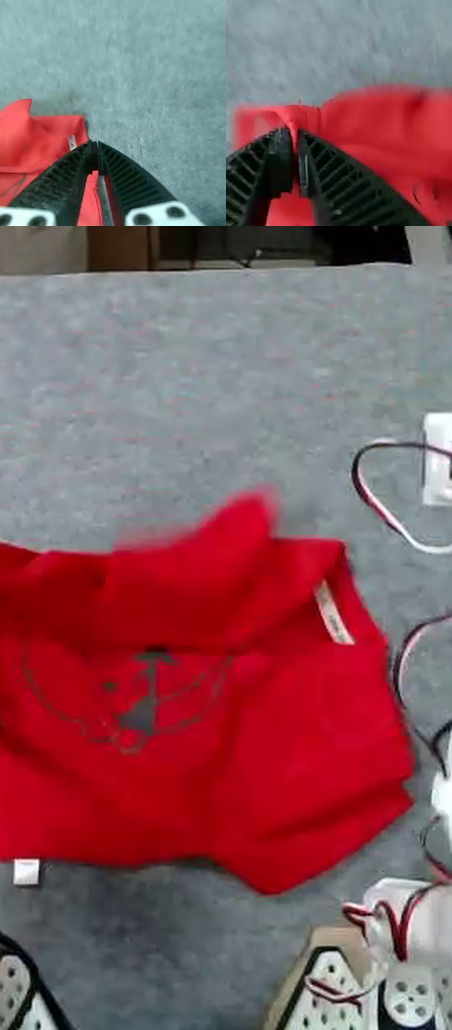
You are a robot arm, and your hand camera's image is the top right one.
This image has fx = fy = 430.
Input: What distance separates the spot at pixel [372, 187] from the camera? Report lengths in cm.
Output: 10.5 centimetres
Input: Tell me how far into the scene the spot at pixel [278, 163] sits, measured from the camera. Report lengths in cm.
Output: 12.4 centimetres
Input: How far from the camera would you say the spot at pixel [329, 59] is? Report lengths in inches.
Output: 12.0 inches
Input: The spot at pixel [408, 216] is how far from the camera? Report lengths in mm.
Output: 96 millimetres
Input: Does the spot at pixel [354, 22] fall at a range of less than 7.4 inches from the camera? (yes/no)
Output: No
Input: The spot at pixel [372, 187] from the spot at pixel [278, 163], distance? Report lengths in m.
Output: 0.032 metres
